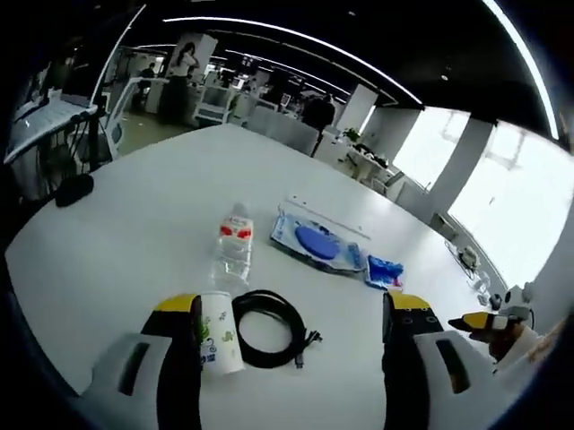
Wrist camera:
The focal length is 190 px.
pixel column 279, row 71 or pixel column 225, row 120 in front = pixel column 225, row 120
viewer distance to pixel column 346, row 124 = 17.2 ft
pixel column 225, row 120 ↔ pixel column 279, row 71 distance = 4.7 ft
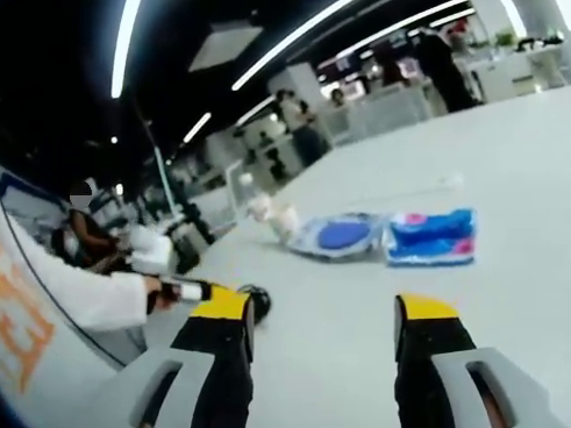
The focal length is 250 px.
pixel column 175, row 36 or pixel column 183, row 171 in front = pixel column 175, row 36
viewer distance to pixel column 245, row 149 = 16.3 ft
pixel column 357, row 41 ↔ pixel column 384, row 51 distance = 6.7 ft
